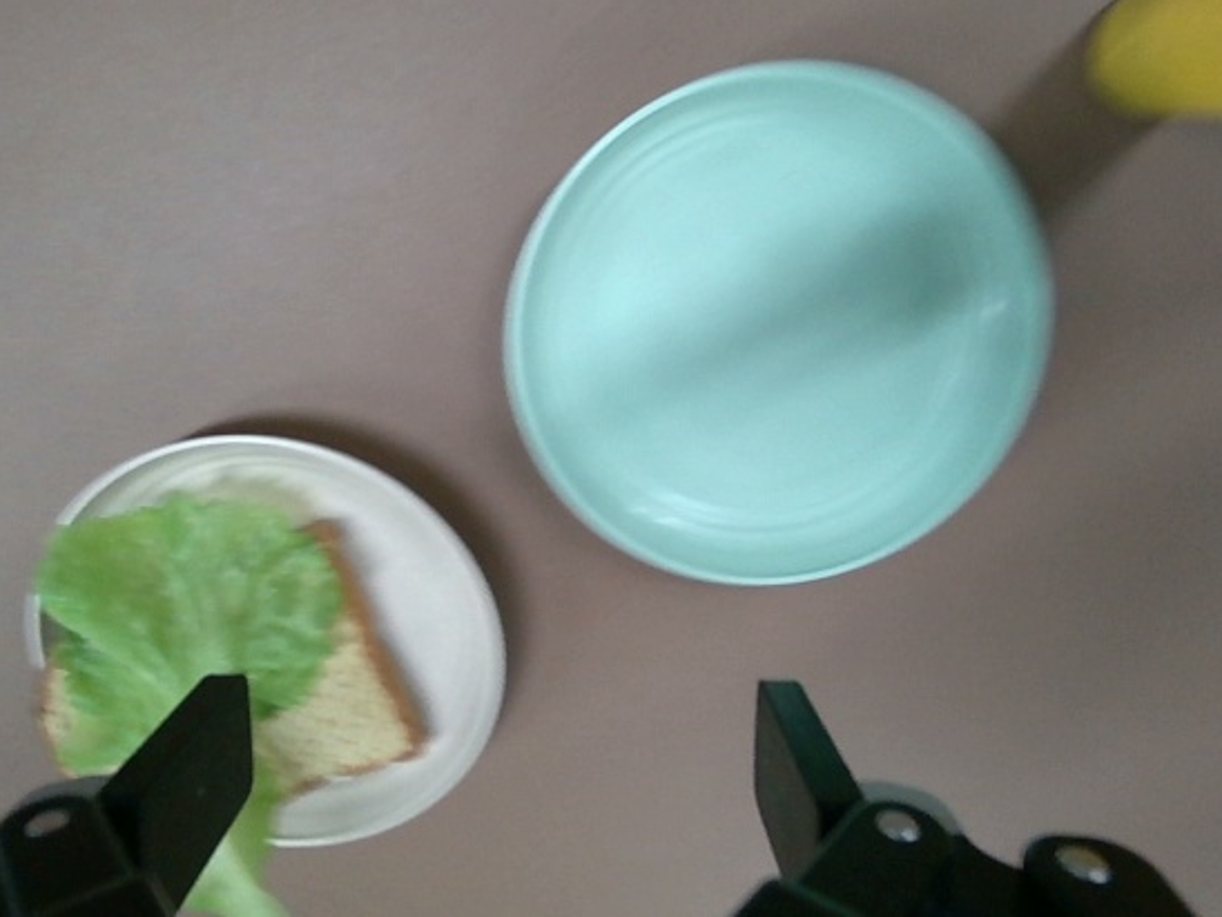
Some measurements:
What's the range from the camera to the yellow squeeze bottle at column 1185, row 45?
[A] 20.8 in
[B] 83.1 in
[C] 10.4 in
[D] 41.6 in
C
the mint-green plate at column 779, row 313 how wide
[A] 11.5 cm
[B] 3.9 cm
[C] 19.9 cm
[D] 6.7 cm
C
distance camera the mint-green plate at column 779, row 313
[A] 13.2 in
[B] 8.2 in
A
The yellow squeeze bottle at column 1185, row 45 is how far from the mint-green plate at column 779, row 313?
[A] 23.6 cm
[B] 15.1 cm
B
